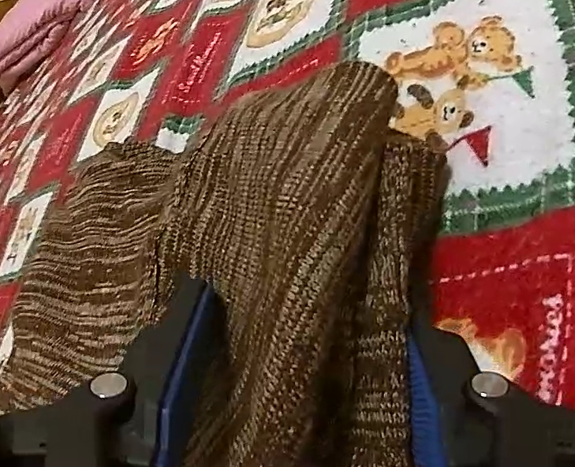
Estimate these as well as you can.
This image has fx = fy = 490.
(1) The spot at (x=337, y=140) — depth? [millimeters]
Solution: 111 millimeters
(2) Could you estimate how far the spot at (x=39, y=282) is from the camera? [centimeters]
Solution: 19.4 centimeters
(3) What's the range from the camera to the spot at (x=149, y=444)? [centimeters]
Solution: 7.1 centimeters
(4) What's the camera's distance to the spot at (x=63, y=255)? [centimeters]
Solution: 19.3 centimeters
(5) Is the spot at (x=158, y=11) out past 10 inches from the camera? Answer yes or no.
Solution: yes
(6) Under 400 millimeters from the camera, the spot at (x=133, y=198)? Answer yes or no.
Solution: yes
